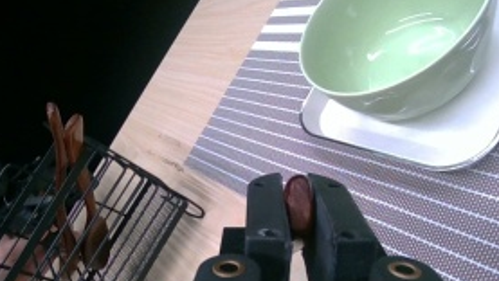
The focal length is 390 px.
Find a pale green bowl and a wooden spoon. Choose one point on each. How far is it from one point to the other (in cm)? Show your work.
Pale green bowl: pixel (395, 36), depth ≈ 29.2 cm
Wooden spoon: pixel (96, 253), depth ≈ 37.0 cm
Gap in the image plane ≈ 31.0 cm
Depth gap = 37.0 − 29.2 = 7.8 cm
Straight-line distance = √(gap in the image plane² + depth gap²) = √(31.0² + 7.8²) = 32.0 cm
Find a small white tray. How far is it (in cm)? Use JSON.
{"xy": [440, 141], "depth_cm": 25.1}
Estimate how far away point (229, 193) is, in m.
0.366
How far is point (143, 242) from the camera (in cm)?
41.9
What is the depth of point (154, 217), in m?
0.414
